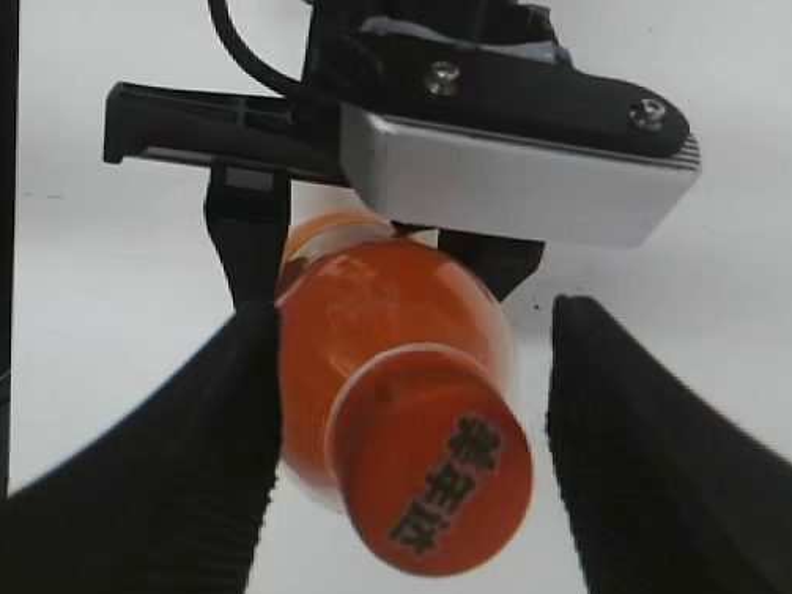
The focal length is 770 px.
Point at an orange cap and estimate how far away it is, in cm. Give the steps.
Pixel: (430, 452)
Endpoints: (372, 367), (488, 560)
Span in pixels = √((488 − 372)² + (560 − 367)²) = 225 px
Physical span ≈ 3.4 cm
Distance from the camera = focal length × physical span / span in pixels = 770 × 3.4 / 225 = 11.6 cm
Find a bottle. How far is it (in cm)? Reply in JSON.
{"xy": [402, 430], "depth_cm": 11.5}
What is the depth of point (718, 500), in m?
0.069
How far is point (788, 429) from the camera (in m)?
0.382
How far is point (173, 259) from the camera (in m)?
0.345
